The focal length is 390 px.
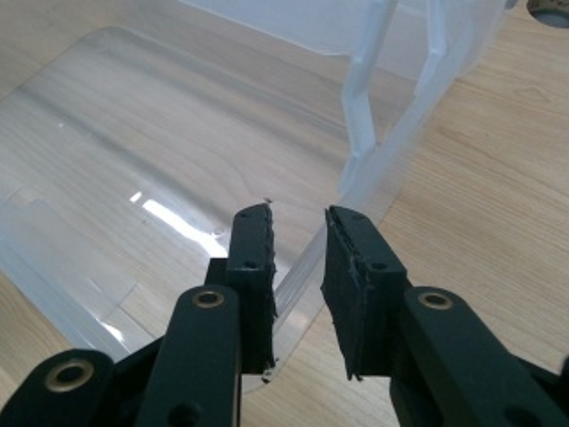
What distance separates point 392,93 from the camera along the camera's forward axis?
0.906 feet

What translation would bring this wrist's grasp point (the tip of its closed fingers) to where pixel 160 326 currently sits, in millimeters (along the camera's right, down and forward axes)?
(-69, 54, 91)

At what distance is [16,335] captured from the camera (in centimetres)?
20.6

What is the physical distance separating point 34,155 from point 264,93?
0.174 m

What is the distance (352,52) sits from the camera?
29.6 cm

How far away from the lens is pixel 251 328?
0.078 meters

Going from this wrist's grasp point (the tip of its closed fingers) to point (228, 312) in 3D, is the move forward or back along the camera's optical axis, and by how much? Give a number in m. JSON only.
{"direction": "back", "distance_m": 0.046}

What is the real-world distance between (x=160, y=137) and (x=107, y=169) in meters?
0.043

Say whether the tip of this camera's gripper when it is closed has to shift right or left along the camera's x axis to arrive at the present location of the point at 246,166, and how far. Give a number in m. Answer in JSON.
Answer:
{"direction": "left", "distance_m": 0.028}

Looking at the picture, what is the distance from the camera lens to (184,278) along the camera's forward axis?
0.217 m

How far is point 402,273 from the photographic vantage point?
0.244 ft

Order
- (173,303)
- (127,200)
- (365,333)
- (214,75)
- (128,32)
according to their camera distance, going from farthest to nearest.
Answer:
(128,32) → (214,75) → (127,200) → (173,303) → (365,333)

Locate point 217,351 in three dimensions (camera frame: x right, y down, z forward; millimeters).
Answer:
(-10, 21, 58)

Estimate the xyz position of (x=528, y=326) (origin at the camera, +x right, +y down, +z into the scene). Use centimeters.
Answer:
(11.8, 5.5, 19.3)

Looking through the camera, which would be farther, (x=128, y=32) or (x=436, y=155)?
(x=128, y=32)

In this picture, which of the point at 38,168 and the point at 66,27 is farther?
the point at 66,27

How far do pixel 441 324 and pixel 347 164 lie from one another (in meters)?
0.183

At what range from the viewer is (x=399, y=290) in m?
0.075

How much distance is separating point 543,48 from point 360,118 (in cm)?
15.0

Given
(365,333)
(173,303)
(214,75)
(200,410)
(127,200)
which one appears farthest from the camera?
(214,75)

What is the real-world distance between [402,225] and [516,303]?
6.7cm

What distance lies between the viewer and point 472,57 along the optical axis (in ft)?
0.933

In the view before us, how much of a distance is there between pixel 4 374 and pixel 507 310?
26.2 centimetres

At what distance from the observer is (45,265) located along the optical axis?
22.6 centimetres

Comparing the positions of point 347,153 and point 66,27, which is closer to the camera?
point 347,153

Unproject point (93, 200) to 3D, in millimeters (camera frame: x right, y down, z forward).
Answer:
(-126, -9, 248)

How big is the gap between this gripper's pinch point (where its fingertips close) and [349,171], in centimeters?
13.5
